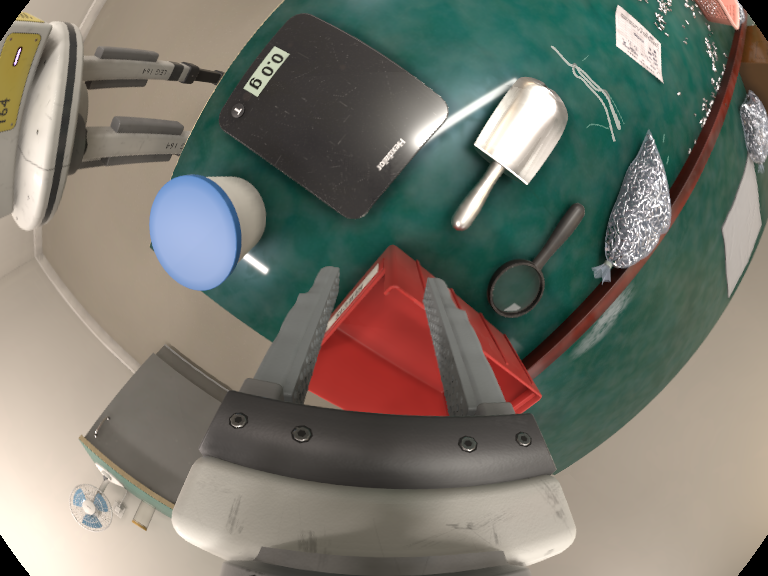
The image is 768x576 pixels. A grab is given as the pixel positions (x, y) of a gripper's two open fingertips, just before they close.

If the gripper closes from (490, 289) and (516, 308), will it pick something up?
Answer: No

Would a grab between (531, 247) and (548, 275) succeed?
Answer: Yes

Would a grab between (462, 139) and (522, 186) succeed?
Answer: Yes

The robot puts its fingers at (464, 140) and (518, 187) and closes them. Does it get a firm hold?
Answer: Yes

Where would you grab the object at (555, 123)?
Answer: [[464, 136], [520, 188]]

